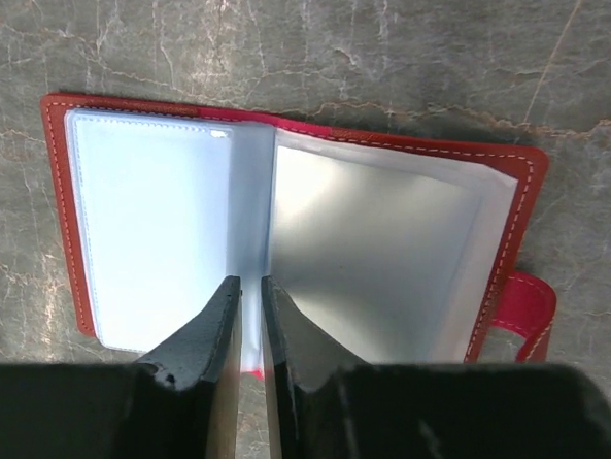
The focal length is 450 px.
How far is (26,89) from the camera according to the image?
0.486 feet

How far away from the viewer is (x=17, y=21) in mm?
139

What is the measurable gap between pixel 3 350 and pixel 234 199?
0.162m

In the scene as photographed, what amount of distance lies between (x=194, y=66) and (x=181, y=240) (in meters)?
0.057

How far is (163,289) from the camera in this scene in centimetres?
16.0

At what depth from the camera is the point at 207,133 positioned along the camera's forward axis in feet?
0.436

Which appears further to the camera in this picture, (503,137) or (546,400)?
(503,137)

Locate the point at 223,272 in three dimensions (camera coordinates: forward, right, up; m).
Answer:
(0.154, -0.029, -0.015)

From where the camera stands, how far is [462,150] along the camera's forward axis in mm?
127

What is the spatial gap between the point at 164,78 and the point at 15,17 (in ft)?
0.184

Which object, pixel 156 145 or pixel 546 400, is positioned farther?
pixel 156 145

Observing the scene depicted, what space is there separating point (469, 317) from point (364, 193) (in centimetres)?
5.3

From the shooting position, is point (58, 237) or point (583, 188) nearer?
point (583, 188)

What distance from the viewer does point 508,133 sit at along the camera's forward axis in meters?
0.131

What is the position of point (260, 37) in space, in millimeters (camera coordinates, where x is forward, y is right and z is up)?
(130, -14, 56)

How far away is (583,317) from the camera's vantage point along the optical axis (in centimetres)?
14.9

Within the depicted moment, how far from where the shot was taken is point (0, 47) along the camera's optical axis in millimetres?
143

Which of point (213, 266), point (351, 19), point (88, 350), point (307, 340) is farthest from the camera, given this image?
point (88, 350)

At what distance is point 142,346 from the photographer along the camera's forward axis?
173 millimetres

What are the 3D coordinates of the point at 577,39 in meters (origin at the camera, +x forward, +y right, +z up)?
(0.119, 0.067, 0.047)

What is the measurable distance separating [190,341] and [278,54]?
87 millimetres

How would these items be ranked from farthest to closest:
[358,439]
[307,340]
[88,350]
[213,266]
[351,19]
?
[88,350] > [213,266] > [351,19] > [307,340] > [358,439]

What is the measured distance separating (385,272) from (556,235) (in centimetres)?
5.0
